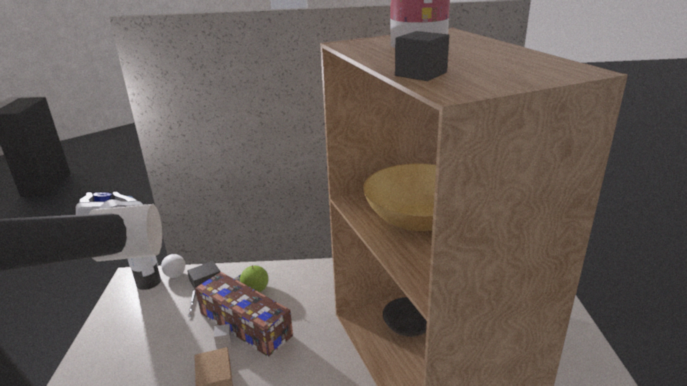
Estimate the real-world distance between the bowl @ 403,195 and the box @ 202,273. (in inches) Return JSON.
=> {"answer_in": 21.6}
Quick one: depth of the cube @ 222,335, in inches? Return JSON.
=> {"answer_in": 39.4}
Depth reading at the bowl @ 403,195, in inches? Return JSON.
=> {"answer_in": 36.1}
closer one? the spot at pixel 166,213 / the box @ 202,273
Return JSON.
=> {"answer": "box @ 202,273"}
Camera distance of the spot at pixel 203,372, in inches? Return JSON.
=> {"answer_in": 35.9}
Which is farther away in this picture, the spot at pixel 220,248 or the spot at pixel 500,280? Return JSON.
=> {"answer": "spot at pixel 220,248"}
